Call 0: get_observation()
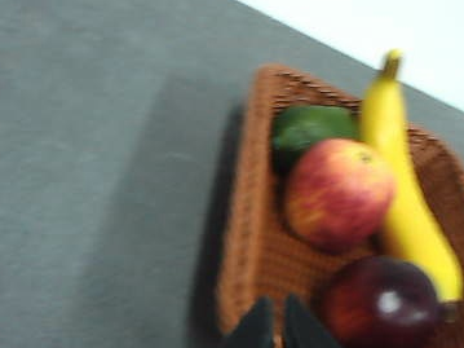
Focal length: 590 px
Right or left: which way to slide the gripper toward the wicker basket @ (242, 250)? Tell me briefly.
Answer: Easy: left.
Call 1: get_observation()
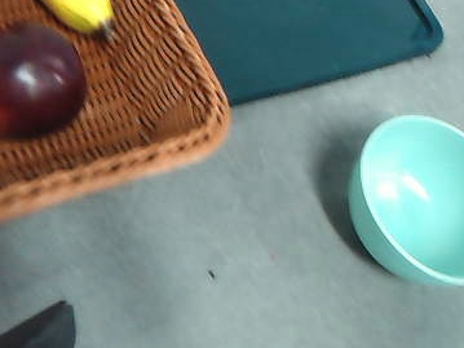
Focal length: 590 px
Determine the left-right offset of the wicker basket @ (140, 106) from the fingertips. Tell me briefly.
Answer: 0.090 m left, approximately.
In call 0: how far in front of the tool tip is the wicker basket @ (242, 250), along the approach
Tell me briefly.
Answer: About 0.146 m, forward only.
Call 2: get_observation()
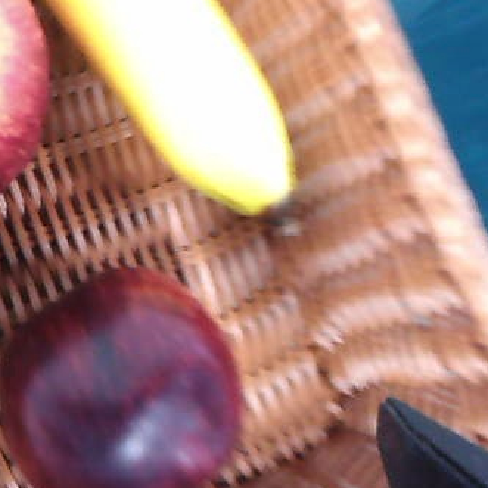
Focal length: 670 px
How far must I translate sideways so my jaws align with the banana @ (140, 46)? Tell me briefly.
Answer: Around 0.004 m left.
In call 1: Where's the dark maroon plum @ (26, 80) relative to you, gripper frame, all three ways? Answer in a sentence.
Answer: I'd say 0.128 m left, 0.010 m up and 0.190 m forward.
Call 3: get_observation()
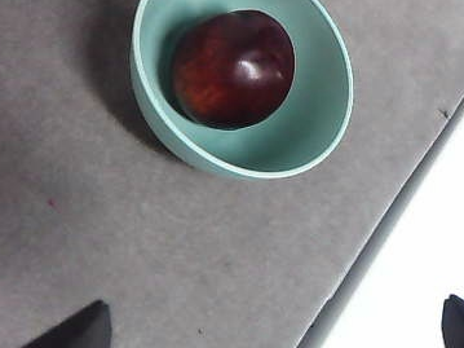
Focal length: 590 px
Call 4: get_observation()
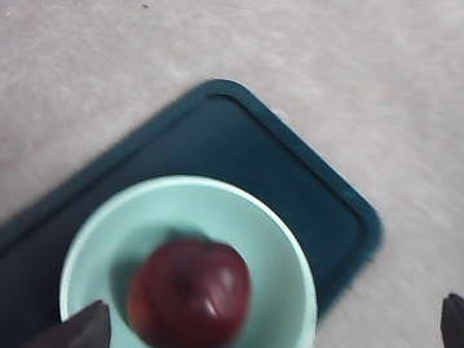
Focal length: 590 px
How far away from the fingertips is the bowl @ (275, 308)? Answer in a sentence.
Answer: I'd put it at 0.203 m.
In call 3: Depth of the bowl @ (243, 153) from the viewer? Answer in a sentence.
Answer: It's roughly 0.327 m from the lens.
